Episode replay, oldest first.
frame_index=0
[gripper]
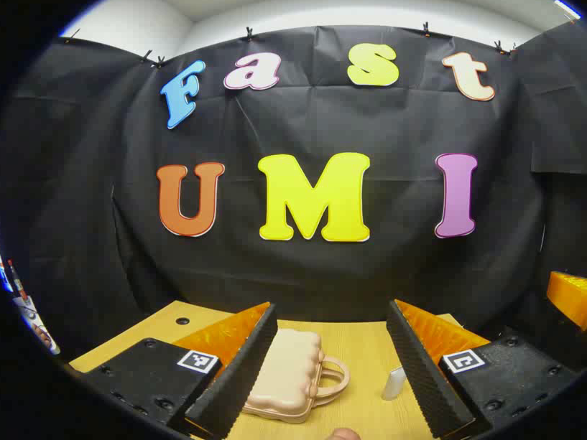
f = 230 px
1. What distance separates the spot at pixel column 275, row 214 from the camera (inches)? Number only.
26
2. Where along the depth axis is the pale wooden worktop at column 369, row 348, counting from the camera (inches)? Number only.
20
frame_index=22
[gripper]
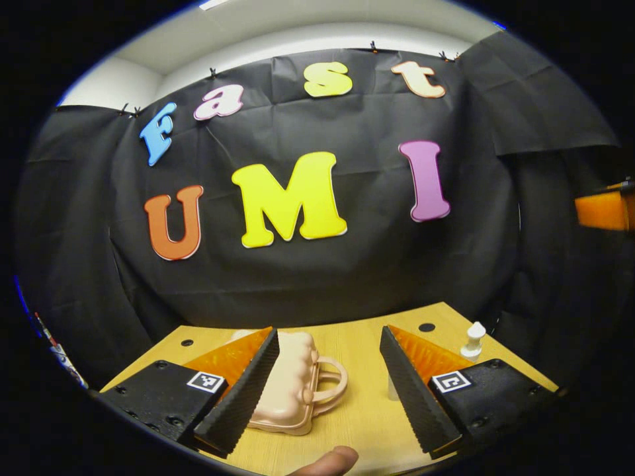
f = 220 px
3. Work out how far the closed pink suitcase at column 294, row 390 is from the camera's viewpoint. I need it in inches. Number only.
9
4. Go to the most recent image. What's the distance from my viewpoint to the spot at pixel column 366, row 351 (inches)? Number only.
18
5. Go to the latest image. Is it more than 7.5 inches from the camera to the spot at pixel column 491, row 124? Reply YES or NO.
YES
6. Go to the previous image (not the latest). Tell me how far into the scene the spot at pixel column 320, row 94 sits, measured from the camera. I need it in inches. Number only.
24
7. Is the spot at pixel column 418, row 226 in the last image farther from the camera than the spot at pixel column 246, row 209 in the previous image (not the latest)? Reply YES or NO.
NO
